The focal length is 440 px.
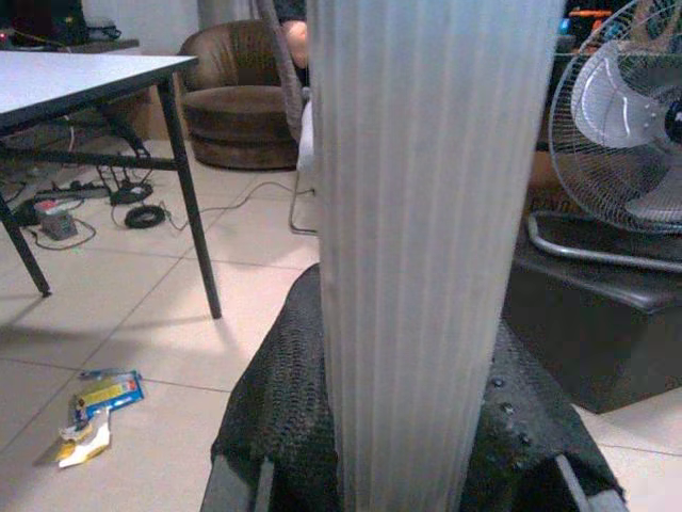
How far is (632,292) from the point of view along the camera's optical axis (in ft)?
2.700

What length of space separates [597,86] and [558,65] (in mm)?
143

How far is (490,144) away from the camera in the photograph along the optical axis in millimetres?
50

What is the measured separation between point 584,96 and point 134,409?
1138mm

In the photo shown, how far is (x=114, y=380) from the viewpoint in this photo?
3.287 feet

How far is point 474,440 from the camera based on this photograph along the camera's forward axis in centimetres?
6.1

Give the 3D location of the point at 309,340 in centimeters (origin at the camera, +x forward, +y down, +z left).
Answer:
(6.4, 1.3, 0.5)

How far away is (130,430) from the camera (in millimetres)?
909

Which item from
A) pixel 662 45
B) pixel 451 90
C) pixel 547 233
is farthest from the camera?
pixel 547 233

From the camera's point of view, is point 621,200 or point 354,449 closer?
point 354,449

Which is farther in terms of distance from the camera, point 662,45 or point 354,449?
point 662,45

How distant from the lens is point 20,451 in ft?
2.848

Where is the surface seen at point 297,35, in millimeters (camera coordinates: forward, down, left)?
(1302, -659, 142)

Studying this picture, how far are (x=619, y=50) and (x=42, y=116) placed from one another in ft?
3.230

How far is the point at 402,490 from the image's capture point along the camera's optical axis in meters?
0.061

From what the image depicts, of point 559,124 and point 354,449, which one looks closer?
point 354,449

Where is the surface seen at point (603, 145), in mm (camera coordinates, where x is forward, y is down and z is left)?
(842, -211, -509)

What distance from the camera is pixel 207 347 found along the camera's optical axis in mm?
1115

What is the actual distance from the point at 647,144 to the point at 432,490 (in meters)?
0.986

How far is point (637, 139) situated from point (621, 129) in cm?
3.5

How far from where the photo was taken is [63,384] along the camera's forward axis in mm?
1007

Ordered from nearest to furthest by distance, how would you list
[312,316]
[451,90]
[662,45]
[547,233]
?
1. [451,90]
2. [312,316]
3. [662,45]
4. [547,233]
